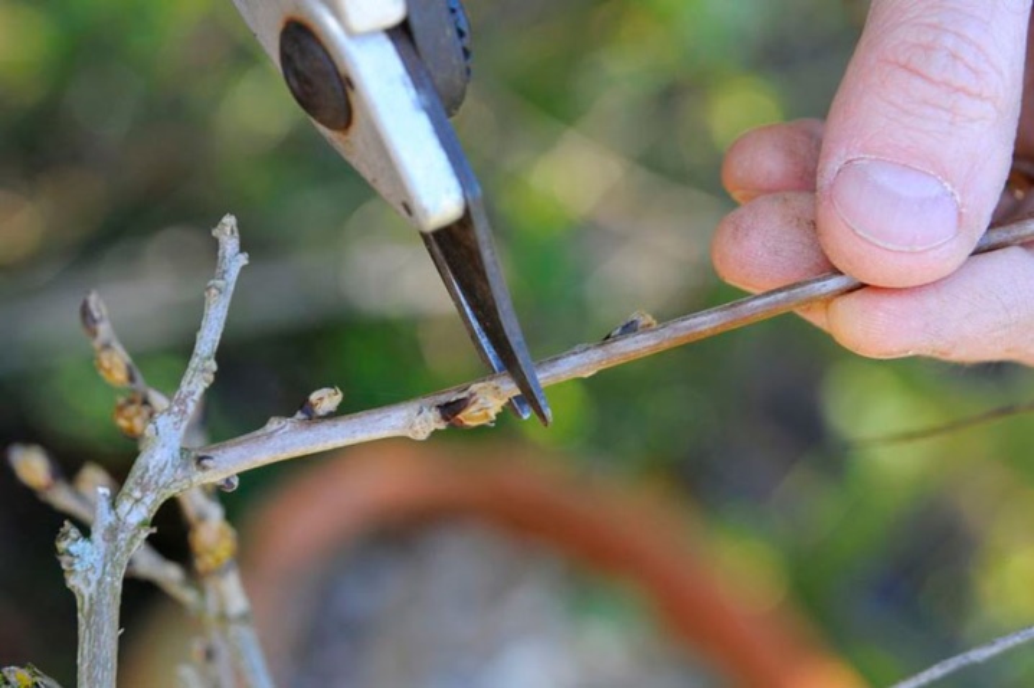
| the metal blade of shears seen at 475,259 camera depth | 21.7 cm |
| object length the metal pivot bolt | 1.4 cm |
